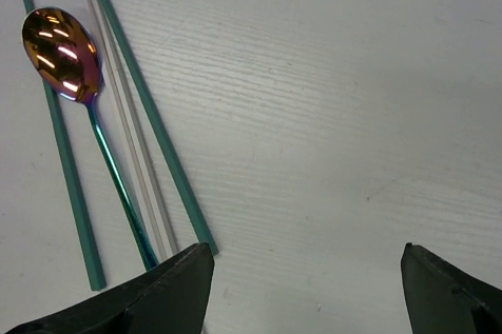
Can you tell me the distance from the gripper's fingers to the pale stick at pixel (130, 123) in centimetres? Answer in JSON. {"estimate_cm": 15.7}
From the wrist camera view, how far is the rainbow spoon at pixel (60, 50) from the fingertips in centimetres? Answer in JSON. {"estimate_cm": 19.1}
